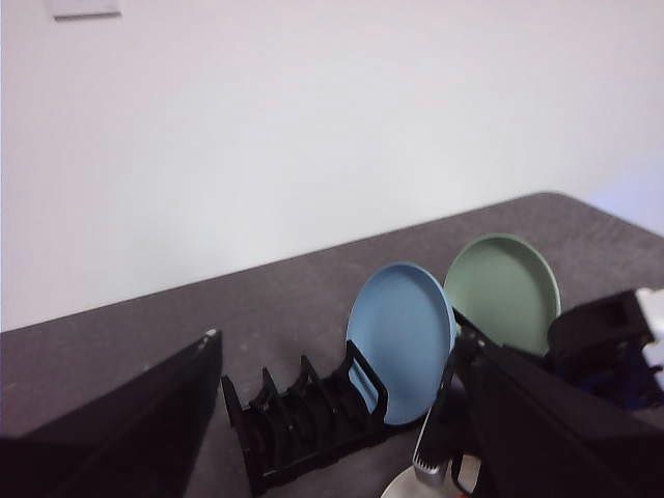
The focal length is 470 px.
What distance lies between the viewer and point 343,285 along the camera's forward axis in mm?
881

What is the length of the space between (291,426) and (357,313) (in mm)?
179

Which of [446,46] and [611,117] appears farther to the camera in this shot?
[611,117]

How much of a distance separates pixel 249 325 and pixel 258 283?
0.401 ft

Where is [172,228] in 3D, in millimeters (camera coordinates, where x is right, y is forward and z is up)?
(-300, 848, 38)

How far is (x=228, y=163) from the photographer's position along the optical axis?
83.7 centimetres

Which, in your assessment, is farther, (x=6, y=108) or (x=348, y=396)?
(x=6, y=108)

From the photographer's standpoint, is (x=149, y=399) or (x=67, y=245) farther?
(x=67, y=245)

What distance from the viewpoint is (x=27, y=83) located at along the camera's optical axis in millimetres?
669

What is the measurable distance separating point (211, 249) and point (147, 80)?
1.031 ft

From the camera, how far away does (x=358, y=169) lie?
952 mm

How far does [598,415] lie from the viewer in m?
0.08

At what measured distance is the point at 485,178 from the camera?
1.10 metres

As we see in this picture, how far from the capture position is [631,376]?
28.8cm

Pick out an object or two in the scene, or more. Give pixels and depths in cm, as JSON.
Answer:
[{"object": "green plate", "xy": [503, 292], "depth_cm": 65.6}, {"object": "rack", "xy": [302, 425], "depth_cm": 58.7}, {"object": "blue plate", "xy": [399, 343], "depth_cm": 62.2}]

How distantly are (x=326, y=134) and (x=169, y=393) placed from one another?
0.83 meters

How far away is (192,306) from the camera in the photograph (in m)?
0.84

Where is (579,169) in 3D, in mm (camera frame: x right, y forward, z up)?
(612, 1212, 205)
